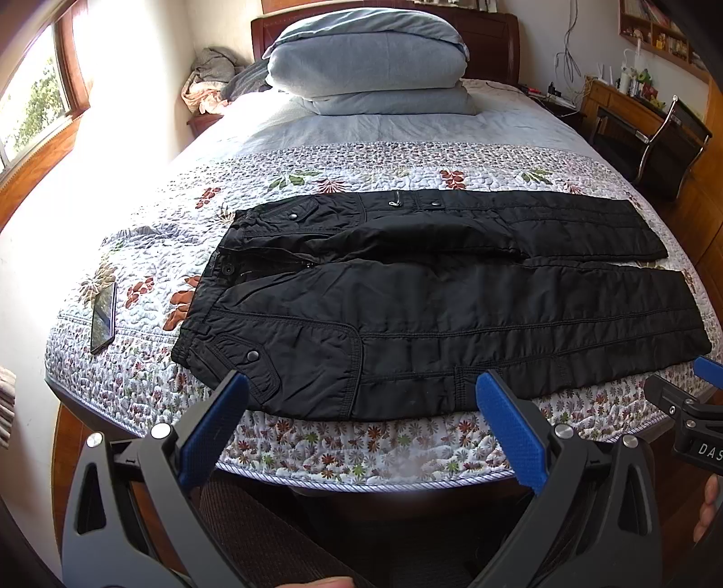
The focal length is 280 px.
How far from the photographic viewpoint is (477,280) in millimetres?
344

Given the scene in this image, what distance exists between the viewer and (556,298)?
0.31 meters

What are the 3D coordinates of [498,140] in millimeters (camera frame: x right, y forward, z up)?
(407, 666, 473)

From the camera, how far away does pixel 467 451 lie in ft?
0.80

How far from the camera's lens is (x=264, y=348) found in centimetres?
30.1

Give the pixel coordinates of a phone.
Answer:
[103,317]

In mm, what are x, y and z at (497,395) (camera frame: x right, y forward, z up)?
(54, 97, -39)

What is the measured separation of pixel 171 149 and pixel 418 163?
1.63m

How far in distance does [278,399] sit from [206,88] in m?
1.93

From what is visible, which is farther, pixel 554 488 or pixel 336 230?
pixel 336 230

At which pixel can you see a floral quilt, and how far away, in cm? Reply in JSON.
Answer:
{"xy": [361, 448], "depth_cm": 25.8}

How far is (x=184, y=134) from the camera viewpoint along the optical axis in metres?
1.34

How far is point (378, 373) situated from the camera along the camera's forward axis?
27.9 centimetres

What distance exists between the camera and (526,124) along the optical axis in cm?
74.9

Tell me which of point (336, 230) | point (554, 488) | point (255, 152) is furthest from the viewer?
point (255, 152)

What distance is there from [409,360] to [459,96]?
959 millimetres

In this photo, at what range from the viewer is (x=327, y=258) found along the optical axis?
0.39m

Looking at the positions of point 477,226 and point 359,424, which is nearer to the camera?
point 359,424

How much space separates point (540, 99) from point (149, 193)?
2122 mm
